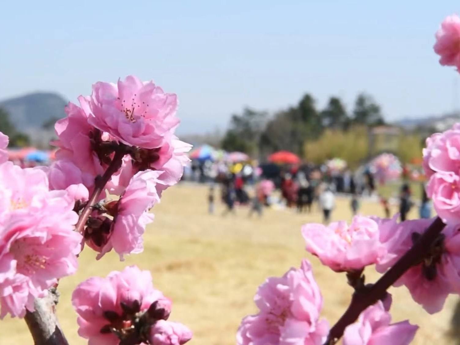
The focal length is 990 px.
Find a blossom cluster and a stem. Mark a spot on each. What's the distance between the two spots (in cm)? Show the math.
Blossom cluster: at (136, 168), depth ≈ 44.1 cm
Stem: at (101, 186), depth ≈ 43.8 cm
Gap across the image ≈ 1.7 cm
Depth gap = 44.1 − 43.8 = 0.3 cm
Distance = √(gap across the image² + depth gap²) = √(1.7² + 0.3²) = 1.7 cm
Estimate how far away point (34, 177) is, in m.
0.43
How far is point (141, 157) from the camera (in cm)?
43.9
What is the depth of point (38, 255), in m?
0.43
